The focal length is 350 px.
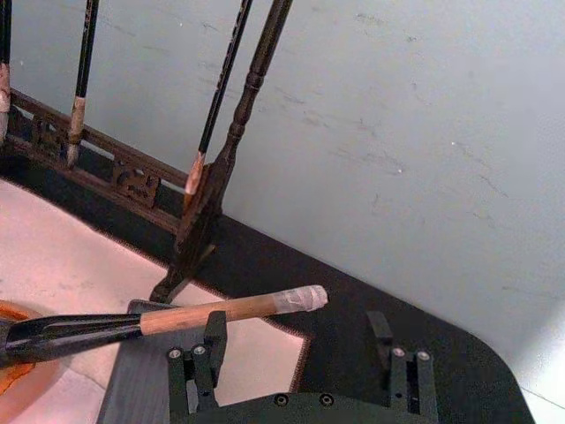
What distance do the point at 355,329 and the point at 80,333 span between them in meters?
0.27

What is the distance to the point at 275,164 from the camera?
1.490 feet

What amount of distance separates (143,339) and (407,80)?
355 millimetres

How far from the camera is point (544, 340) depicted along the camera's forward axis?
438 millimetres

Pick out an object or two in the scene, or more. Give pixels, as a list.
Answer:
- brush handle (229, 310)

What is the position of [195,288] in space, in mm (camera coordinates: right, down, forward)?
(-84, 75, 343)

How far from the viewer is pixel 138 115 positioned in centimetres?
48.4

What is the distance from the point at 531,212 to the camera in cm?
38.9

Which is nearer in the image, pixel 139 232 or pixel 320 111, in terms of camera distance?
pixel 139 232

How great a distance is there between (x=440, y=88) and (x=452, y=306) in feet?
0.91

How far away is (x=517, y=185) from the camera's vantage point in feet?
1.26

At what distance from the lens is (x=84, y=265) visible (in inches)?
12.48

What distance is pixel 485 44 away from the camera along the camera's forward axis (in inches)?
13.61

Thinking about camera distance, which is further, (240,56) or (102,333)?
(240,56)

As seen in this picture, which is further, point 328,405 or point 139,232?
point 139,232

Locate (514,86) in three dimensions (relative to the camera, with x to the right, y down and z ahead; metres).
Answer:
(0.238, -0.129, 0.351)

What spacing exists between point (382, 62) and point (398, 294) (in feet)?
0.97

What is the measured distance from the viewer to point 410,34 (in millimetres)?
361
